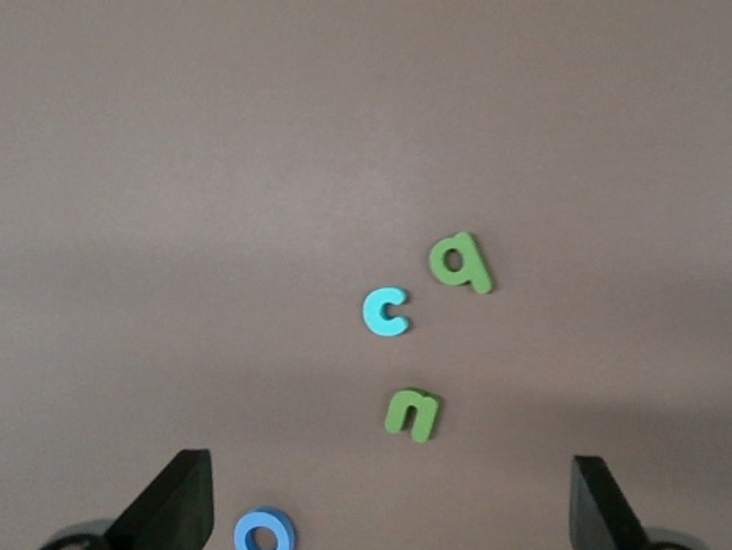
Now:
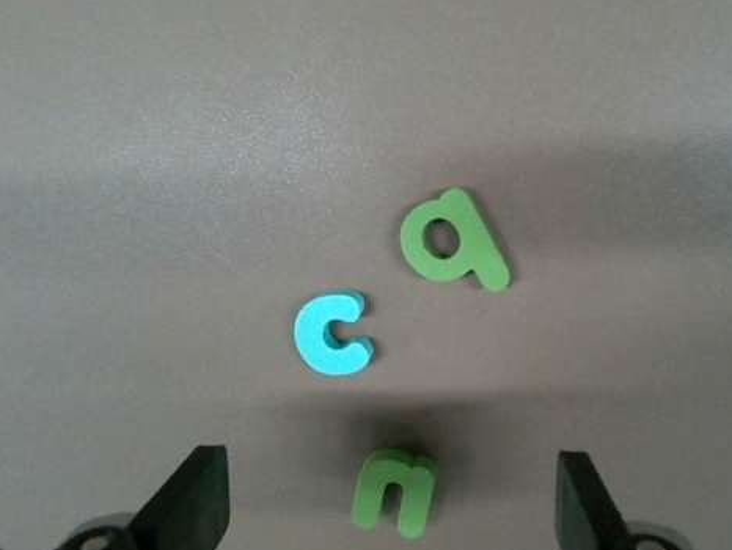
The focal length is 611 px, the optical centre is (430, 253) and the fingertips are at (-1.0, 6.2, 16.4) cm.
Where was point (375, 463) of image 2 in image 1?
[401, 392]
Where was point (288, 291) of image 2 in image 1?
[358, 285]
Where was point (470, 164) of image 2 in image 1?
[474, 219]
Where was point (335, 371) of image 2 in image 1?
[385, 333]
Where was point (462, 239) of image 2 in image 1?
[465, 262]
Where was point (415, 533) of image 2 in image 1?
[423, 439]
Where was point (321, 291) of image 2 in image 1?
[380, 286]
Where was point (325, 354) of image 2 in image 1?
[380, 323]
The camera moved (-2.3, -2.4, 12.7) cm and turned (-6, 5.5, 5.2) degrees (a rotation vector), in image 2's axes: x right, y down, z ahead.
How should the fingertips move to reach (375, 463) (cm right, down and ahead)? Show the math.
Match in image 1: (401, 392)
Lens distortion: small
Corrected for the turn = (401, 392) rotated by (6, -5.5, -5.2) degrees = (353, 332)
Shift in y = 332 − 463 = -131 px
Pixels from centre = 332 − 253 = 79 px
Depth = (focal length × move down − pixels from centre × move ahead) / shift = (611 × (-2.4) − 79 × 12.7) / (-131) = (-1466.4 − 1003.3) / (-131) = -2469.7 / (-131) = 18.9 cm
Right of the camera = (x − centre x) × depth / focal length = (375 − 430) × 18.9 / 611 = -1.7 cm
Down from the camera = (y − centre y) × depth / focal length = (463 − 253) × 18.9 / 611 = 6.5 cm
Offset = (right, down, depth) − fingertips = (-1.7, 6.5, 18.9) − (-1.0, 6.2, 16.4) = (-0.7, 0.3, 2.5) cm
Between the fingers? no
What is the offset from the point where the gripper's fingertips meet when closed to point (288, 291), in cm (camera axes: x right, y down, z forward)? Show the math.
Match in image 1: (358, 285)
Lens distortion: small
Corrected for the turn = (358, 285) rotated by (6, -5.5, -5.2) degrees = (298, 230)
Shift in y = 230 − 291 = -61 px
Pixels from centre = 230 − 253 = -23 px
Depth = (focal length × move down − pixels from centre × move ahead) / shift = (611 × (-2.4) − (-23) × 12.7) / (-61) = (-1466.4 − (-292.1)) / (-61) = -1174.3 / (-61) = 19.3 cm
Right of the camera = (x − centre x) × depth / focal length = (288 − 430) × 19.3 / 611 = -4.5 cm
Down from the camera = (y − centre y) × depth / focal length = (291 − 253) × 19.3 / 611 = 1.2 cm
Offset = (right, down, depth) − fingertips = (-4.5, 1.2, 19.3) − (-1.0, 6.2, 16.4) = (-3.5, -5.0, 2.9) cm
Between the fingers? no
